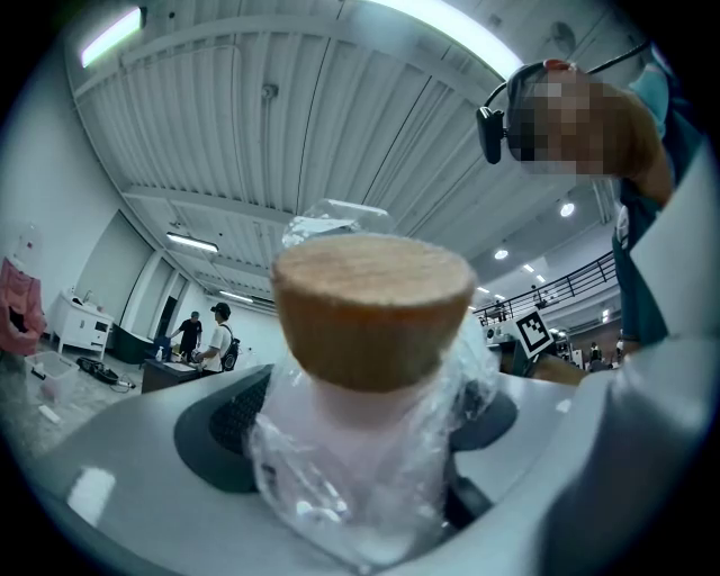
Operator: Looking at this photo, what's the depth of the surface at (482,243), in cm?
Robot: 214.7 centimetres.
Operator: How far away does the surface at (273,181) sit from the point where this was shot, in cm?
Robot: 165.0 centimetres.
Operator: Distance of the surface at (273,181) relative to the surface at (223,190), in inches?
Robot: 32.1 inches.
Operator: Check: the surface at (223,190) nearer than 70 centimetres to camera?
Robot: No.
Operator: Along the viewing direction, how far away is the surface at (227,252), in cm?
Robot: 312.1 centimetres.
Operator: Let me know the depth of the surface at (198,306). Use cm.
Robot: 471.1 centimetres.
